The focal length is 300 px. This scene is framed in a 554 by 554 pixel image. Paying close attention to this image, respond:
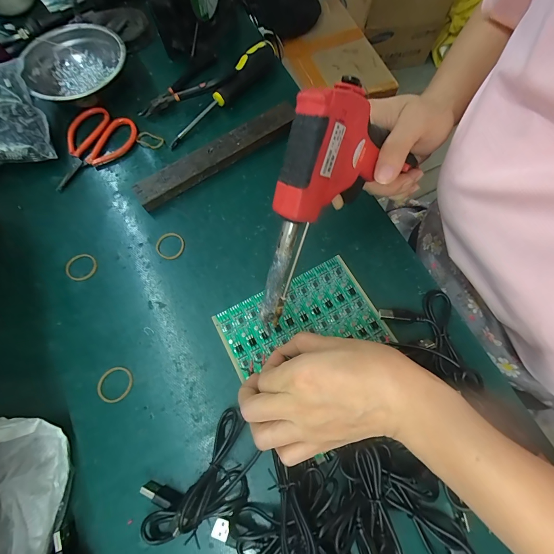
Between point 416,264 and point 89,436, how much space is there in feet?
1.119

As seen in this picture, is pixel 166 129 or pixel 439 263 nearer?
pixel 439 263

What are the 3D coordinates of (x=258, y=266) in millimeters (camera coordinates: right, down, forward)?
(-20, -11, 308)

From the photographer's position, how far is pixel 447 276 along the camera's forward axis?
12.27 inches

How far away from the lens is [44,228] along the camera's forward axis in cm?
32.8

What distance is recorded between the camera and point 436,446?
0.188 metres

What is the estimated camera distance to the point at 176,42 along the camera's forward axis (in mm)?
390

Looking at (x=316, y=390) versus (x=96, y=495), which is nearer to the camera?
(x=316, y=390)

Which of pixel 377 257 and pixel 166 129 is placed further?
pixel 166 129

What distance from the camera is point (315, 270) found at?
30.1 centimetres

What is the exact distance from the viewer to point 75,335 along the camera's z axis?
0.937 feet

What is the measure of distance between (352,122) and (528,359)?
0.222 m

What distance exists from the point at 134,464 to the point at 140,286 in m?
0.158

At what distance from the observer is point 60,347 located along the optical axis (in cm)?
28.1

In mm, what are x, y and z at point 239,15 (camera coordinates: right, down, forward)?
(-55, -381, 432)

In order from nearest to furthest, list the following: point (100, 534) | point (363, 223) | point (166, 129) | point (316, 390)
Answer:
point (316, 390), point (100, 534), point (363, 223), point (166, 129)

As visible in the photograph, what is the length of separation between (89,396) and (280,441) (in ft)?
0.583

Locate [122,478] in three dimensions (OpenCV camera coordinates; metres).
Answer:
(-0.127, 0.164, 0.243)

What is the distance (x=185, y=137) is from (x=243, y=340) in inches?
10.14

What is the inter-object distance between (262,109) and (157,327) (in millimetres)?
311

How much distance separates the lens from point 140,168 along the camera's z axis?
0.352m

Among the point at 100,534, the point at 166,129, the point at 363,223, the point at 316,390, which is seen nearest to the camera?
the point at 316,390

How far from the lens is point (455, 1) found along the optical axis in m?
1.216
